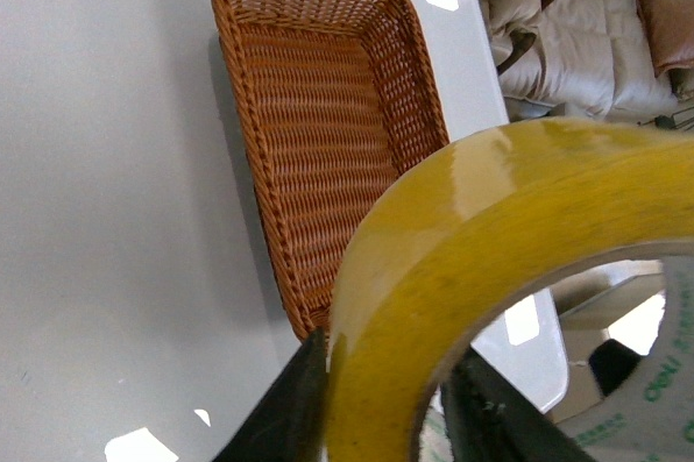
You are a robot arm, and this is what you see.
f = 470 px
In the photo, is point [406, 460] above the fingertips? no
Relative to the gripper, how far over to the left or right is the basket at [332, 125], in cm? left by 1.8
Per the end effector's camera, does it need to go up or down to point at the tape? up
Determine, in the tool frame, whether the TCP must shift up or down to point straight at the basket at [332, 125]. down
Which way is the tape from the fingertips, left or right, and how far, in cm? right by 0.9
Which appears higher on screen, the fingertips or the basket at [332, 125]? the basket at [332, 125]
